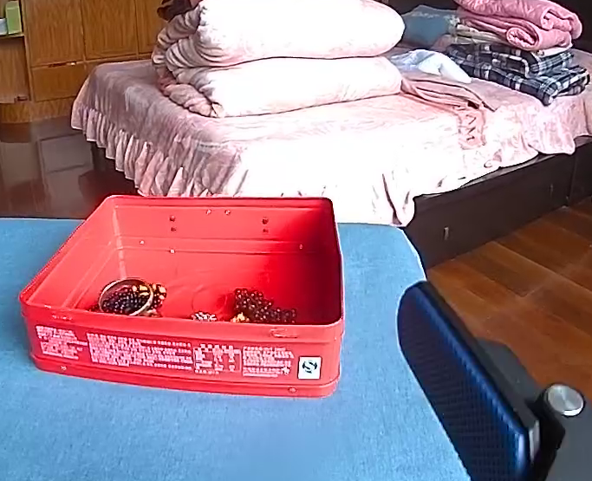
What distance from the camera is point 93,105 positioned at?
7.174 ft

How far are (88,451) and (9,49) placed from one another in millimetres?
3650

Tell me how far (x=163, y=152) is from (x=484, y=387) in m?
1.454

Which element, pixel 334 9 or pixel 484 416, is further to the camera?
pixel 334 9

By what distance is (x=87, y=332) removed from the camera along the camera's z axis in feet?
1.233

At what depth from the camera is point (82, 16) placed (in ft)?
10.252

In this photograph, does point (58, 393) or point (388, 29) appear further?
point (388, 29)

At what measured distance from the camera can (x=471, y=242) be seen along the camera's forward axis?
1643 mm

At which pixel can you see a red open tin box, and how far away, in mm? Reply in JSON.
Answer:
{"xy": [181, 355], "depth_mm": 381}

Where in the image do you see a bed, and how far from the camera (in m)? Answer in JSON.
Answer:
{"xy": [354, 113], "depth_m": 1.418}

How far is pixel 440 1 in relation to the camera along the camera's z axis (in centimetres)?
290.7

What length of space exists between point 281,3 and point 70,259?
107.4cm

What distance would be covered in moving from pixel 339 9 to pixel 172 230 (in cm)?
106.7

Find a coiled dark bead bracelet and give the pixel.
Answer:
[133,299]

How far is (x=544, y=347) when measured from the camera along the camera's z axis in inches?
48.42

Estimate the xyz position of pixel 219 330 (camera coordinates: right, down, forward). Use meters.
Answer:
(-0.051, 0.064, 0.369)

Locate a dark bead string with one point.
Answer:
[263,308]

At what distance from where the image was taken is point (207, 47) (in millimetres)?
1258

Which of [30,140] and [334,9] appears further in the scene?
[30,140]

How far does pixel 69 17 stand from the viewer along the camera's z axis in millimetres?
3085

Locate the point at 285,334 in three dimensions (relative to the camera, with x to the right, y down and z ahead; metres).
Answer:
(-0.006, 0.065, 0.368)
